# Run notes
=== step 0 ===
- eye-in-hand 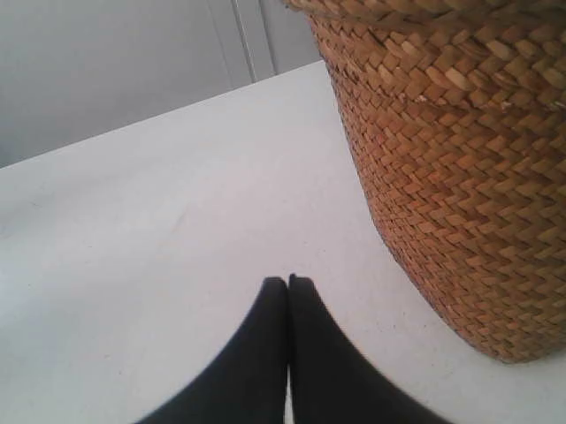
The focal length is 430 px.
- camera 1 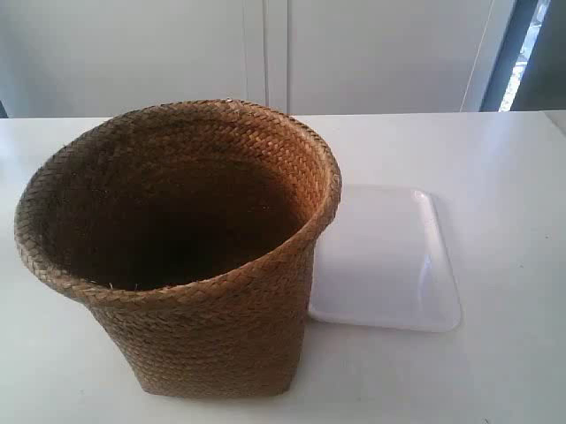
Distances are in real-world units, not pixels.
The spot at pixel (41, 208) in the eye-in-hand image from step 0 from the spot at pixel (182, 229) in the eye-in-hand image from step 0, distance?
Approx. 21 cm
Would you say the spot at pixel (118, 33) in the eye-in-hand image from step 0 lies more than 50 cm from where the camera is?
Yes
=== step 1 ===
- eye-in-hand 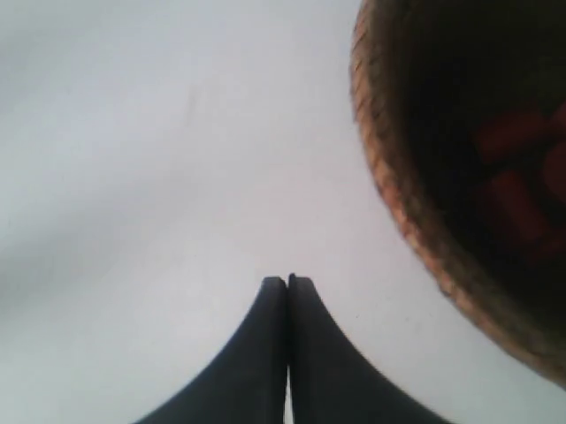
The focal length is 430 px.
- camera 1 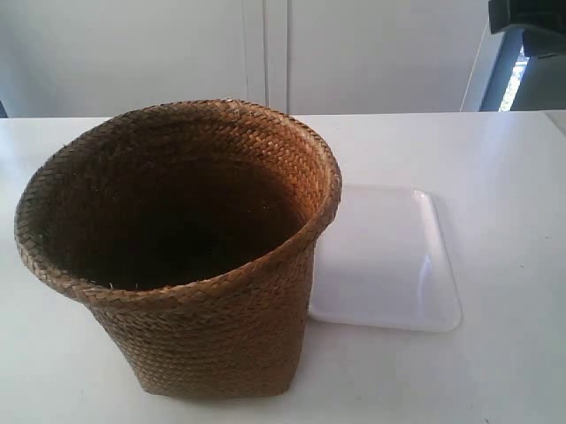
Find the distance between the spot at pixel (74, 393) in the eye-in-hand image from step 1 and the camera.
Approx. 39 cm
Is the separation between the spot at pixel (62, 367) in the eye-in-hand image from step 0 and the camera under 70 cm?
Yes
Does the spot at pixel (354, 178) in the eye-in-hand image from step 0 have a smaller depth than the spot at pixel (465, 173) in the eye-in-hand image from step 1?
No
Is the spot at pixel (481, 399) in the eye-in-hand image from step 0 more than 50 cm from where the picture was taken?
No
